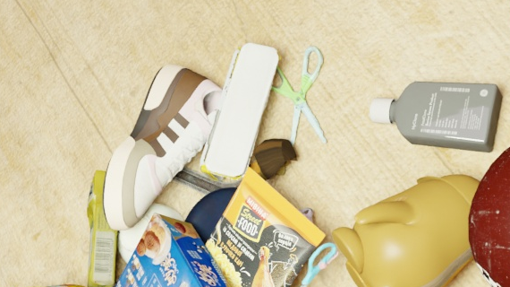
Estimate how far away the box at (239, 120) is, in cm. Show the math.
Edges: (261, 44), (219, 178)
Actual size ~ 21.3 cm
Apparent size = sqrt((261 - 219)**2 + (178 - 44)**2) = 140 px
Focal length ~ 820 px
Depth = focal length * actual size / apparent size = 820 * 21.3 / 140 = 124.8 cm
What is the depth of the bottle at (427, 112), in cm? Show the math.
Edges: (370, 106), (498, 119)
Actual size ~ 17.7 cm
Apparent size = sqrt((498 - 370)**2 + (119 - 106)**2) = 129 px
Depth = focal length * actual size / apparent size = 820 * 17.7 / 129 = 112.5 cm
